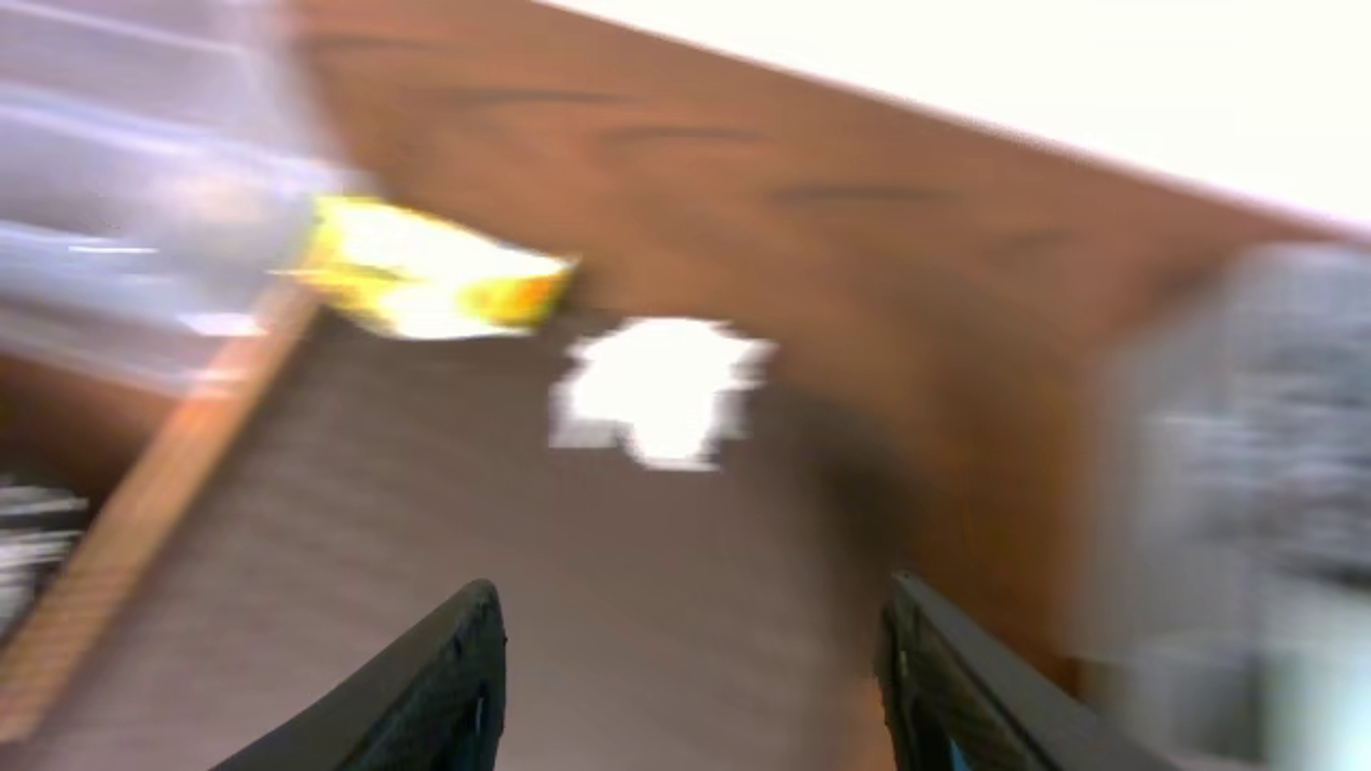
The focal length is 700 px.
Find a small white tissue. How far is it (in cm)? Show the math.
Pixel: (650, 392)
Opposite edges: (569, 370), (739, 406)
Span in the image = √((739 - 569)² + (406 - 370)²) = 174 px
Real span ≈ 8.5 cm
Distance = focal length · real span / span in the image = 700 · 8.5 / 174 = 34.2 cm
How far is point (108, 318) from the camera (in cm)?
34.0
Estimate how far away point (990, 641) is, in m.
0.073
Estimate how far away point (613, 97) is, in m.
0.427
